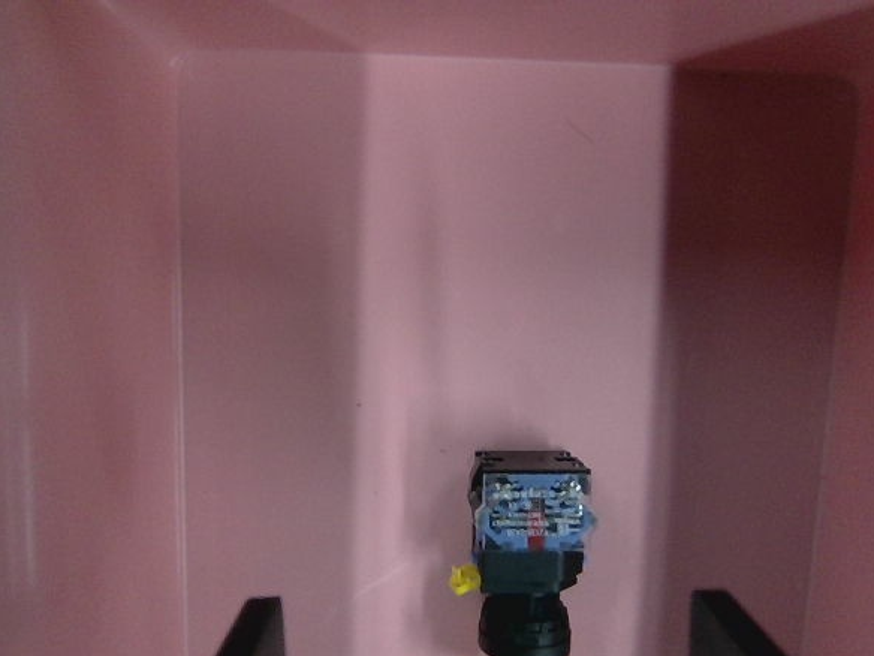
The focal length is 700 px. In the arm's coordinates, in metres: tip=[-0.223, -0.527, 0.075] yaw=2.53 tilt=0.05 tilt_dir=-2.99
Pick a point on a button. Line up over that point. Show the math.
Button: pixel (532, 577)
Where the gripper would land: (469, 558)
Gap right in the picture: about 0.017 m
Gap up in the picture: about -0.004 m
Picture right, in the arm's axes = (cos(yaw), sin(yaw)) = (cos(2.53), sin(2.53)) = (-0.819, 0.574)
Picture up, in the arm's axes = (-sin(yaw), cos(yaw)) = (-0.574, -0.819)
Move = gap right * picture right + gap up * picture up = 0.017 * (-0.819, 0.574) + (-0.004) * (-0.574, -0.819) = (-0.012, 0.013) m
Target = tip + move = (-0.223, -0.527) + (-0.012, 0.013) = (-0.235, -0.514) m
Distance to move = sqrt((-0.012)^2 + 0.013^2) = 0.018 m
Lined up before moving (within 0.02 m)? 0.018 < 0.02, so yes
